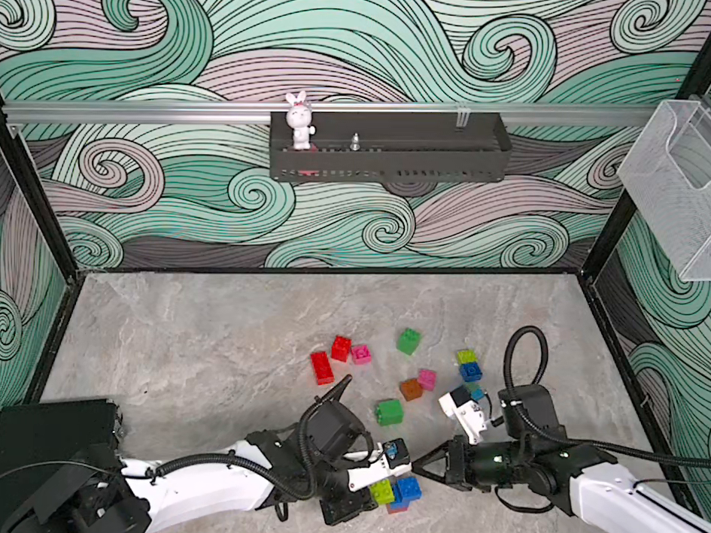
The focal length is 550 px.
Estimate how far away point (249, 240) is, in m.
1.21
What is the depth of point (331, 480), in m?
0.72
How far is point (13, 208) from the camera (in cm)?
105.6
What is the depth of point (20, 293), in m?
1.08
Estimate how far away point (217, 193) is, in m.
1.13
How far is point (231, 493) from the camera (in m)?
0.56
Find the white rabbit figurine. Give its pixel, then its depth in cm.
(299, 113), 90.6 cm
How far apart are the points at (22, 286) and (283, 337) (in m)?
0.53
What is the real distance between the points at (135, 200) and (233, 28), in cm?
40.8
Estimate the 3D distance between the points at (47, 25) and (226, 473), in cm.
77.5
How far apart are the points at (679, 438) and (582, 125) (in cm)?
60.0
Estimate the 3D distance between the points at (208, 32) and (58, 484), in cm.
73.2
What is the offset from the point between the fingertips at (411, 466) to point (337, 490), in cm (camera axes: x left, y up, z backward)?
11.8, -0.7, 9.1
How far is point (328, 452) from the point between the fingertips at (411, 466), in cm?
20.0
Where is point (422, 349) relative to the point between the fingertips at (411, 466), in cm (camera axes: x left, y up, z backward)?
-7.5, 15.8, -27.9
